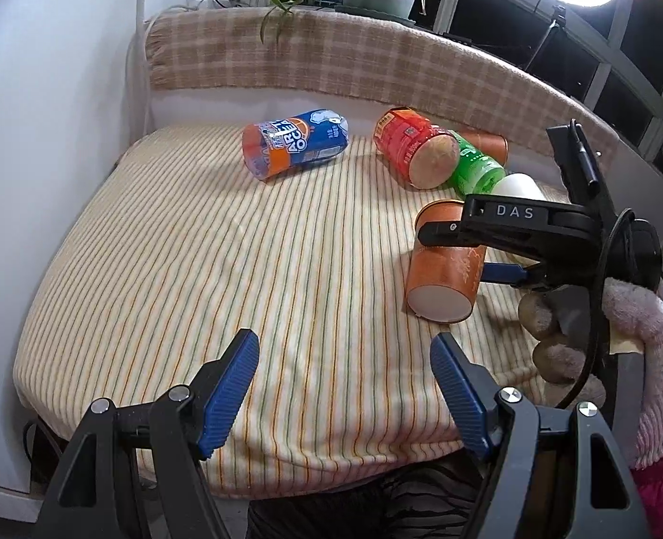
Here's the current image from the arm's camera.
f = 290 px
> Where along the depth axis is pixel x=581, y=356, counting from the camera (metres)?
0.119 m.
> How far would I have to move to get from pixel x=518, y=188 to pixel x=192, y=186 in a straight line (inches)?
15.1 in.
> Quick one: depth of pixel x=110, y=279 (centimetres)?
20.8 cm.
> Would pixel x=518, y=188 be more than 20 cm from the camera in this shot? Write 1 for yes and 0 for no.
1
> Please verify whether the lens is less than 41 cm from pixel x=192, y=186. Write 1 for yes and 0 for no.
1
